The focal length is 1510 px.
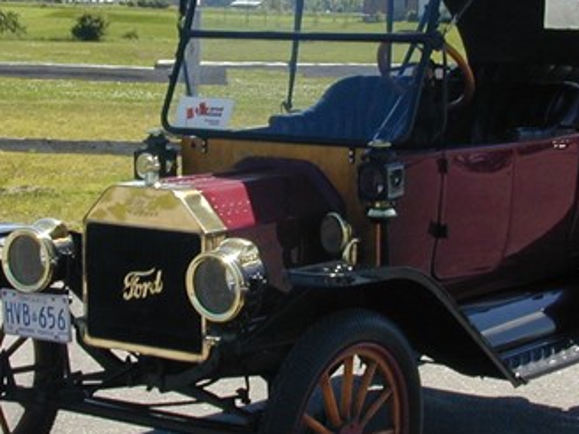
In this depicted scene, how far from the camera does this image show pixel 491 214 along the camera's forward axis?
627 cm

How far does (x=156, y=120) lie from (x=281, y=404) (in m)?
20.9

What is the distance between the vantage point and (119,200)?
532 cm

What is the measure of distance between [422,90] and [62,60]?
128ft

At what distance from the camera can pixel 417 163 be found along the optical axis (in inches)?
229

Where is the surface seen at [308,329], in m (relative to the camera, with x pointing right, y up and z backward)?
(0.06, -0.38, -5.05)

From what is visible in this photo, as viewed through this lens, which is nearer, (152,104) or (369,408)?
(369,408)

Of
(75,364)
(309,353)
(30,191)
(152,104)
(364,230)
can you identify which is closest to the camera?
(309,353)

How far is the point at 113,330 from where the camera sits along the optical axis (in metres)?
5.36

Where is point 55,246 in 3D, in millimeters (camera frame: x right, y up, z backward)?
(-844, -105, -5442)

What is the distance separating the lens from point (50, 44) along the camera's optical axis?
60.5 metres

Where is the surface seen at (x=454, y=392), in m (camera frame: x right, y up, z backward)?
(0.81, -0.86, -7.37)

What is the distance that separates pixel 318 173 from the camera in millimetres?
5777

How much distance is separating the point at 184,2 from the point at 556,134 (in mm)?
1727

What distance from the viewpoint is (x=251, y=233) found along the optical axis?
530 centimetres

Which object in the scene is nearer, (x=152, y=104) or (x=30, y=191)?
(x=30, y=191)

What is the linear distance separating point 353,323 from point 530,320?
1.80 metres

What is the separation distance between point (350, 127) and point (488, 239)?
80 cm

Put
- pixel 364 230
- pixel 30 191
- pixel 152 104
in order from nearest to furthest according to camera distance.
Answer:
1. pixel 364 230
2. pixel 30 191
3. pixel 152 104

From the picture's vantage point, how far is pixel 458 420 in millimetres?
6877

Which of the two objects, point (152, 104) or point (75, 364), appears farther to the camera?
point (152, 104)

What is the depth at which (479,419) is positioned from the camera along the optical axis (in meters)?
6.92

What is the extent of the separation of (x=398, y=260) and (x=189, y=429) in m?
1.15
